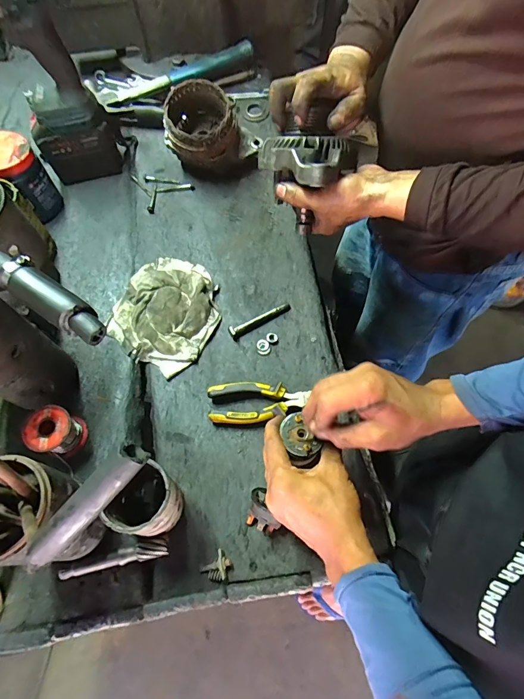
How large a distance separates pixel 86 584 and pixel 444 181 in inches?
23.23

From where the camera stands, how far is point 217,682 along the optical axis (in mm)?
1046

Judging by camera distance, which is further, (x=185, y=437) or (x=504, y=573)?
(x=185, y=437)

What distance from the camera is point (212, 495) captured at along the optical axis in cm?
46.7

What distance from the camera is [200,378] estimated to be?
53.9cm

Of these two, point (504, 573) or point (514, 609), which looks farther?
point (504, 573)

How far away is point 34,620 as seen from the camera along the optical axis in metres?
0.408

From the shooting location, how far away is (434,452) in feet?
1.622

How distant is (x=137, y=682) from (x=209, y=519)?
99.6 centimetres

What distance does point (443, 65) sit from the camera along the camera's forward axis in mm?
399

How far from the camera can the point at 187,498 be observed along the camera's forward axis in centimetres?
46.5

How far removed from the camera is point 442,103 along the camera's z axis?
1.381 ft

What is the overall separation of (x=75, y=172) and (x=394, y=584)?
2.512 ft

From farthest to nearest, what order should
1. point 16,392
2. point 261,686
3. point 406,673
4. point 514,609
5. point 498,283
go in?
point 261,686
point 498,283
point 16,392
point 406,673
point 514,609

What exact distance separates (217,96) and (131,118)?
19.5 cm

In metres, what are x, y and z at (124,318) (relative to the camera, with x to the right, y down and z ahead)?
(-0.205, -0.046, 0.563)

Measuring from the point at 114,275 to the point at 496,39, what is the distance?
544mm

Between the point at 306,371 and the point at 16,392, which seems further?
the point at 306,371

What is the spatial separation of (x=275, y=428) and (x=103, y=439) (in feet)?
0.762

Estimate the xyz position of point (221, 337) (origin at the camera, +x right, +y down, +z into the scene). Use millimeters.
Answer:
(-61, -17, 569)

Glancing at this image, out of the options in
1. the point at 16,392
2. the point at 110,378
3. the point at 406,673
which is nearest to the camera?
the point at 406,673

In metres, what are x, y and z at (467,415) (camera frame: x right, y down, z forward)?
(0.196, 0.063, 0.360)

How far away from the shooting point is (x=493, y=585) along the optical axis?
0.791 feet
